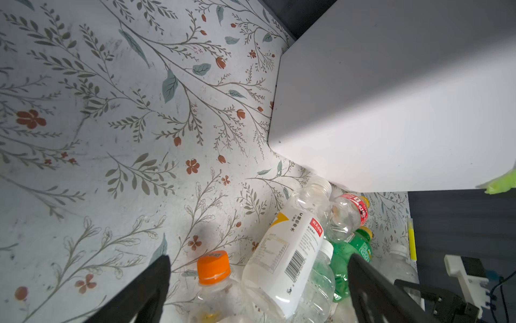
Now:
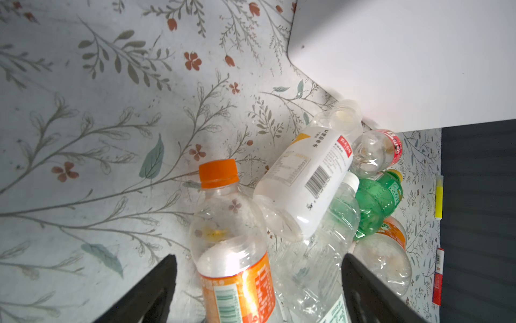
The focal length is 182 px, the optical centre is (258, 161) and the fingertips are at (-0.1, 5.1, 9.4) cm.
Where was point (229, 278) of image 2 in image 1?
out of view
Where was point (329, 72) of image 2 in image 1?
[304, 156]
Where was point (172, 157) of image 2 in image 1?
[173, 251]
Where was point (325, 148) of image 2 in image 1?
[300, 232]
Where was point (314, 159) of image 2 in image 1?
[291, 244]
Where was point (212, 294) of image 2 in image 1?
out of view
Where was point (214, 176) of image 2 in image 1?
[209, 275]
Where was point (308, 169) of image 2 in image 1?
[287, 255]
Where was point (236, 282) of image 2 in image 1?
out of view
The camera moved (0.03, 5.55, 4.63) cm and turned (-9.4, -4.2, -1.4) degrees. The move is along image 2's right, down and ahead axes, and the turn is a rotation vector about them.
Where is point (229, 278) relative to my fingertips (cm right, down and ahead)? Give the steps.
In image 1: out of view, so can't triangulate
Depth by eye ≈ 12.3 cm
Right of the camera ≈ -2.0 cm
Down from the camera ≈ 7.4 cm
From the fingertips = (right, down, depth) - fingertips = (-2.0, 7.4, 12.3) - (-0.1, 5.1, 9.4) = (-1.9, 2.3, 2.9) cm
If I closed now, would that point be between the fingertips? no
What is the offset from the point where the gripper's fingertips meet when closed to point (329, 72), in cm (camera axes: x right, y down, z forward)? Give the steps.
In image 1: (304, 156)
Lens distortion: small, but non-square pixels can throw off triangulation
Depth by eye ≈ 23.4 cm
Right of the camera ≈ 9.2 cm
Down from the camera ≈ -10.7 cm
From the fingertips = (right, down, depth) - fingertips = (9.2, -10.7, 23.4) - (-0.1, 5.1, 9.4) = (9.3, -15.8, 14.0) cm
If I closed now, would that point be between the fingertips? no
